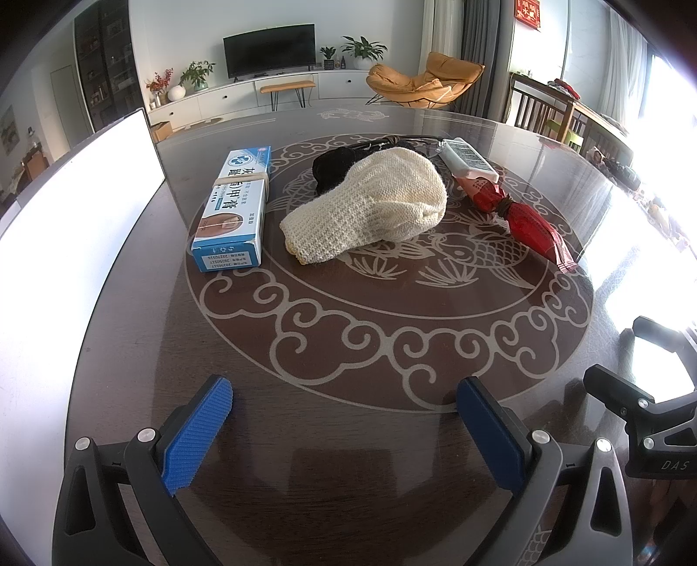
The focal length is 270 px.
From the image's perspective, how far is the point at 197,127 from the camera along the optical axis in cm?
198.4

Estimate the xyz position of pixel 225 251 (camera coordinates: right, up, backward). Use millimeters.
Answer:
(-70, 30, -149)

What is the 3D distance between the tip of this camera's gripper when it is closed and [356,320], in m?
0.028

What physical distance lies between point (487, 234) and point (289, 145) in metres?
0.250

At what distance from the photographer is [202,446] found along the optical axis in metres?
0.078

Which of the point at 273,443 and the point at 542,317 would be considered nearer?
the point at 273,443

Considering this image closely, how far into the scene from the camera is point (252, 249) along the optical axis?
15.1cm

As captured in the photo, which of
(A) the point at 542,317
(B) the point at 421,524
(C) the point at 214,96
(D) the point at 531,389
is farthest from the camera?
(C) the point at 214,96

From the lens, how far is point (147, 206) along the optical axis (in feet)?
0.746

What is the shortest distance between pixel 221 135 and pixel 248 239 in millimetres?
341

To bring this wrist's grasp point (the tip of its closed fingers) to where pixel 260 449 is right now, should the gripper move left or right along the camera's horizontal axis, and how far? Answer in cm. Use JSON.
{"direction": "left", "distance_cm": 3.5}

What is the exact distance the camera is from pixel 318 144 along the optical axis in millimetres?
284

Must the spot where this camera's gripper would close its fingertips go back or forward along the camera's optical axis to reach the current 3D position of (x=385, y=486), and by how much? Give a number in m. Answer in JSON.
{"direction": "back", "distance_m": 0.038}

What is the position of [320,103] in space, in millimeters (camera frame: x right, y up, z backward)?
(-211, 2032, -2201)

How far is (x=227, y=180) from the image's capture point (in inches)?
7.32

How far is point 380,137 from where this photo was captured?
299mm

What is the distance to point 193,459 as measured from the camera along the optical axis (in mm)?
69

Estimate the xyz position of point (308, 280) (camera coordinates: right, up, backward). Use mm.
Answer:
(-19, 13, -157)

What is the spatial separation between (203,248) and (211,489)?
13.2cm

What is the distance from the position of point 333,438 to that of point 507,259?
165mm

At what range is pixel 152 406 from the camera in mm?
110

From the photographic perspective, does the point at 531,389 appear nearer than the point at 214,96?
Yes

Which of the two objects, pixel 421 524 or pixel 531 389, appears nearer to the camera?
pixel 421 524

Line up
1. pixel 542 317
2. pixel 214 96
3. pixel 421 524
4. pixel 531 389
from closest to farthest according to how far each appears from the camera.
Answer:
1. pixel 421 524
2. pixel 531 389
3. pixel 542 317
4. pixel 214 96

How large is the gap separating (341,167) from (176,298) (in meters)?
0.156

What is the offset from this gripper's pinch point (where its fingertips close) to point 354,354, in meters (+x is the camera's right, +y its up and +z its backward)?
(0.007, 0.009, 0.002)

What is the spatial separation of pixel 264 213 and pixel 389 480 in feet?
0.632
